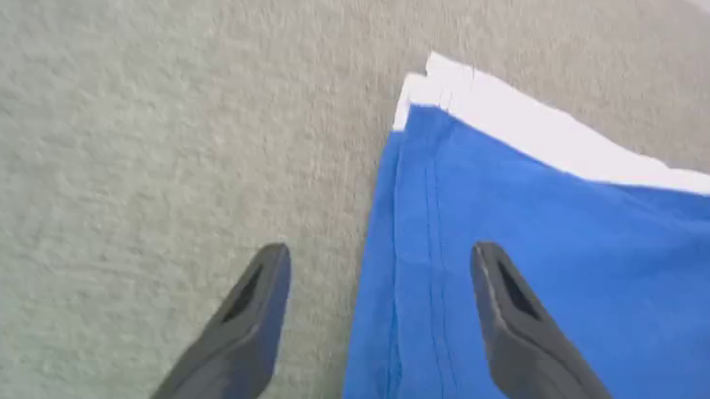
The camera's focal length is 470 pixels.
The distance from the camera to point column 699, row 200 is 24.8 cm.
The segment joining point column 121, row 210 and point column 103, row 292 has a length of 2.5 cm.
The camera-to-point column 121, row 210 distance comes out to 15.3 cm.
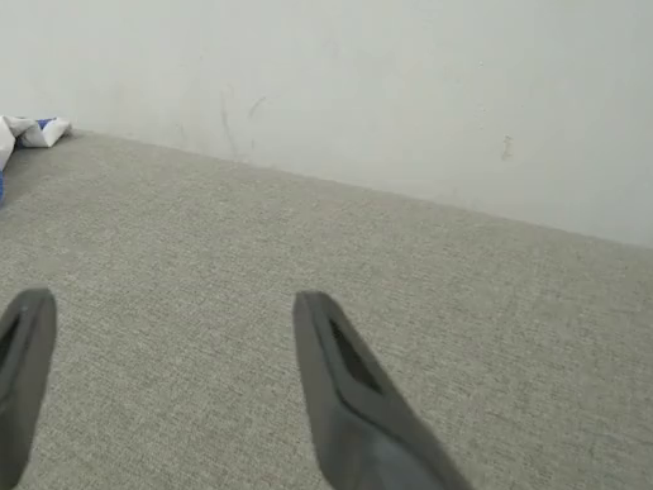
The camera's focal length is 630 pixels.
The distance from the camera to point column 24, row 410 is 7.9 cm.
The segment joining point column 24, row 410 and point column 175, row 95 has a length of 60.3 cm.
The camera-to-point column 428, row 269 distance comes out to 35.1 cm.
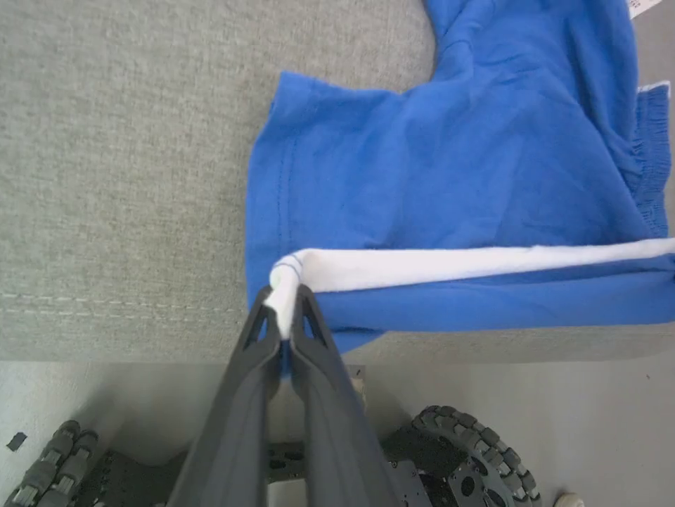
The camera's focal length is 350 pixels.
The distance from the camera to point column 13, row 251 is 11.5 cm.
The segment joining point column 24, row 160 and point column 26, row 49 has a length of 4.1 cm.
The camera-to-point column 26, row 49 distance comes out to 11.0 cm.
